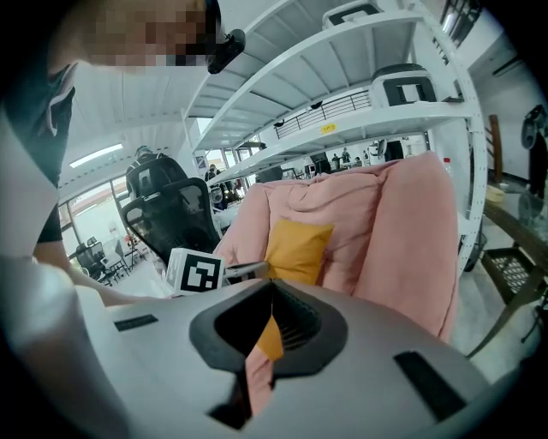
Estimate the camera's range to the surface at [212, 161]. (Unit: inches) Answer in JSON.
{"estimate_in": 181.7}
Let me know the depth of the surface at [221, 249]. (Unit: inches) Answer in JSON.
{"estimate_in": 19.4}
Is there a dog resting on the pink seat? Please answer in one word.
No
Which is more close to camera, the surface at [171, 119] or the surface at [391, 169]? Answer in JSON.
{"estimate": "surface at [391, 169]"}
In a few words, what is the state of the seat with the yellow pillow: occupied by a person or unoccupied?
Unoccupied by any person
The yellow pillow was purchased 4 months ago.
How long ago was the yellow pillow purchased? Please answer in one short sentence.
The yellow pillow was purchased 4 months ago.
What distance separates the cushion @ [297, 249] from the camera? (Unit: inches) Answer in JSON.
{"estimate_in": 10.6}
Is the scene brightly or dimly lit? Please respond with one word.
Brightly
